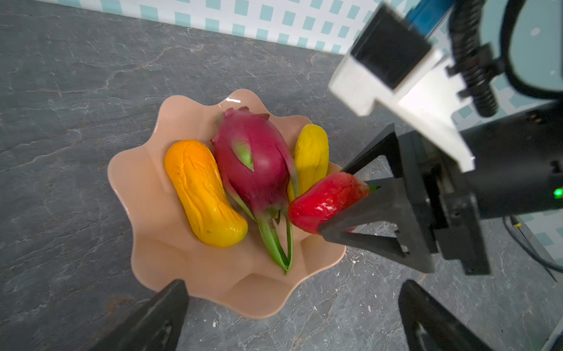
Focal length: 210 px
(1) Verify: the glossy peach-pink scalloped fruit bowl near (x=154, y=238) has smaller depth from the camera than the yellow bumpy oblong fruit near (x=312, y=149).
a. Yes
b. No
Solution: a
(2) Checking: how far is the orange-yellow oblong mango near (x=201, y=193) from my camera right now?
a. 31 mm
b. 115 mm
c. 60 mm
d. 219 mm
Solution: d
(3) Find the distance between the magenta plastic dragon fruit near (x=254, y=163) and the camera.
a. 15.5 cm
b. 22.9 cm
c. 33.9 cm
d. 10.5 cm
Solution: b
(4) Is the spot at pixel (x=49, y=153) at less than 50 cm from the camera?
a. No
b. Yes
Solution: b
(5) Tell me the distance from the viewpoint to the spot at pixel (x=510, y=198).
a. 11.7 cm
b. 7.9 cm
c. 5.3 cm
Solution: a
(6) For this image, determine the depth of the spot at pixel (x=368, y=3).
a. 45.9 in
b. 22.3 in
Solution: b
